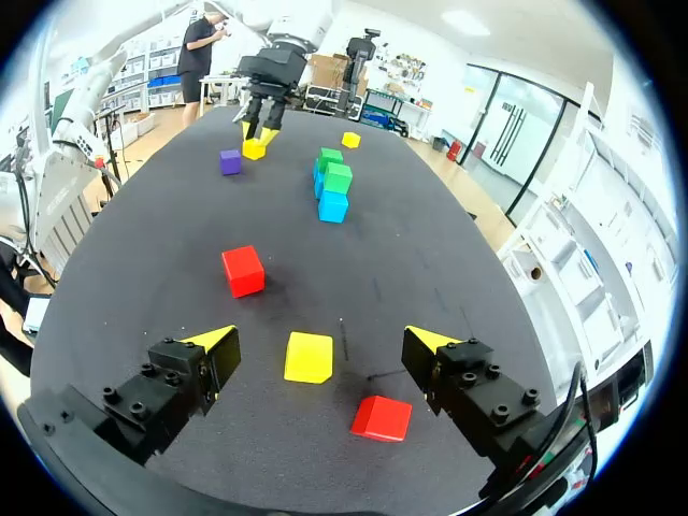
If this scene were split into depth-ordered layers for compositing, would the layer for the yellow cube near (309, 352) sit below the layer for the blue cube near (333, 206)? no
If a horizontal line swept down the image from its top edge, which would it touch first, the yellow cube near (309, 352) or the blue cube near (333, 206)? the blue cube
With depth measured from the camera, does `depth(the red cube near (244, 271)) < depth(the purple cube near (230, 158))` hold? yes
